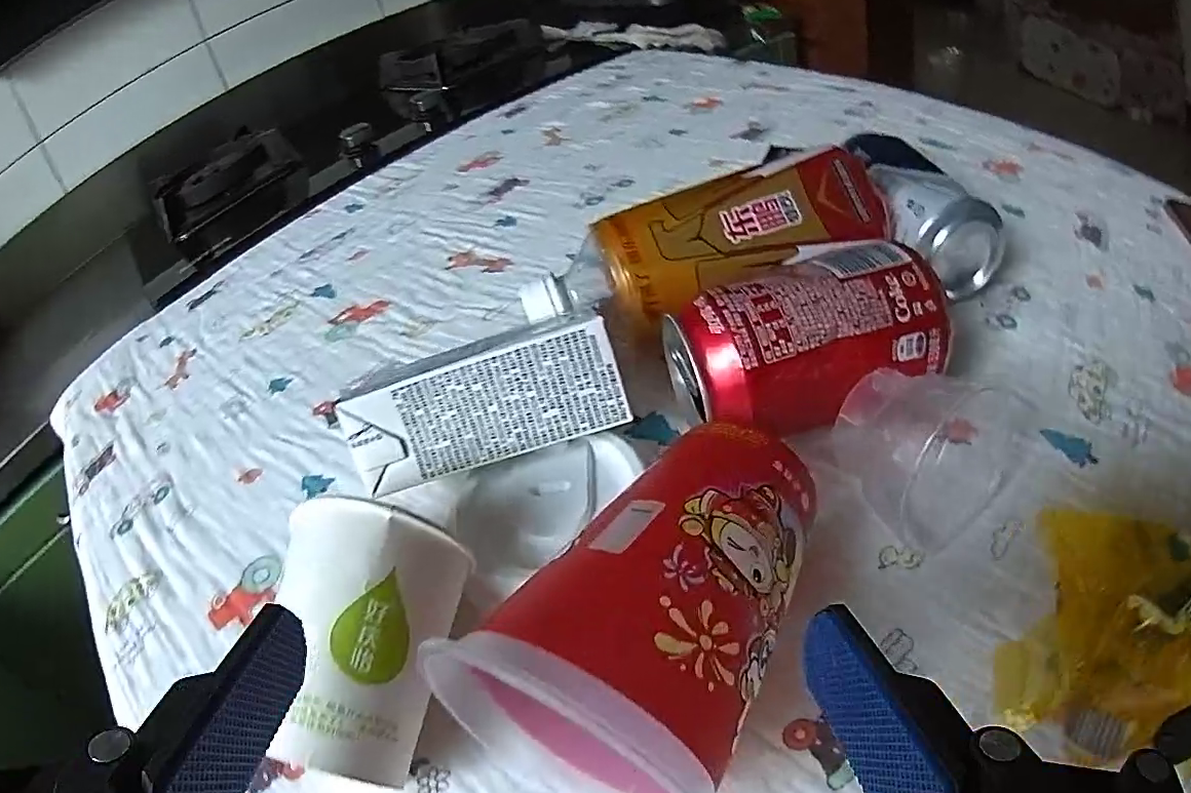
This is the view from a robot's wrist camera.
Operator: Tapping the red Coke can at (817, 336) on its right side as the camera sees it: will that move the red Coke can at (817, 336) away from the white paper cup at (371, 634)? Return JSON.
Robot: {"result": "no"}
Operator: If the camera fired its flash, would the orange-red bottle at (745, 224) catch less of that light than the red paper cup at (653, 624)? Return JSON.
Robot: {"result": "yes"}
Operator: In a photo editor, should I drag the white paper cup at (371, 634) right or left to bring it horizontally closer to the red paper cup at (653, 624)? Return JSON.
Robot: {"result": "right"}
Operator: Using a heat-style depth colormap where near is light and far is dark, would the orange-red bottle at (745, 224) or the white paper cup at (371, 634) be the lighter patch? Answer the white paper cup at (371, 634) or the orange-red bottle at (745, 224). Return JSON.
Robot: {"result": "the white paper cup"}
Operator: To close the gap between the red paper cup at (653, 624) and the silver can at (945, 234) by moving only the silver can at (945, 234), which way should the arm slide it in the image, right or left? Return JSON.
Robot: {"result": "left"}
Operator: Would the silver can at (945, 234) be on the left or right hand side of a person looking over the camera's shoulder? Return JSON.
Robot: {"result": "right"}
